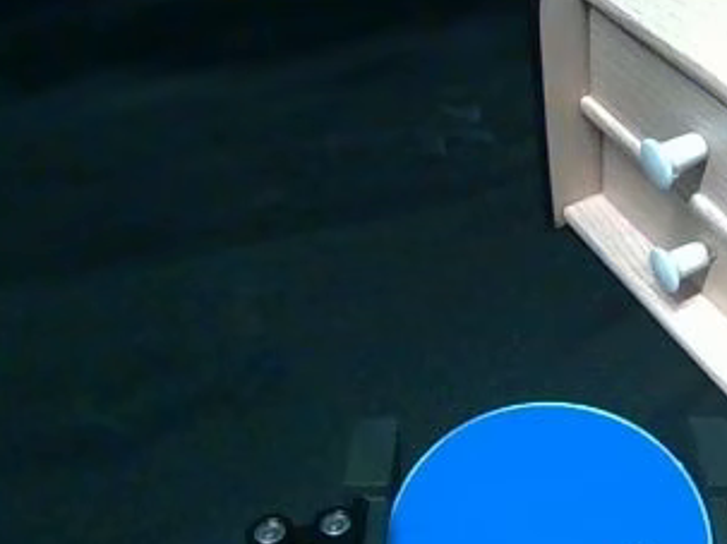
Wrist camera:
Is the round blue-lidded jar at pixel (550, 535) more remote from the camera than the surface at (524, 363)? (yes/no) no
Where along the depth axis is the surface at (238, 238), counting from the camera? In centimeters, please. Looks like 31 centimeters.
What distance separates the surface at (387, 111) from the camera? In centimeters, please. Its depth is about 35 centimeters.
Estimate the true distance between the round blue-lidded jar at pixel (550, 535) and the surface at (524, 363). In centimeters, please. My estimate is 10 centimeters.
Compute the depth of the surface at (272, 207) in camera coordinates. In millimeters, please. 323 millimeters or so.
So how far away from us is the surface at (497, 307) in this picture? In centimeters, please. About 27 centimeters.
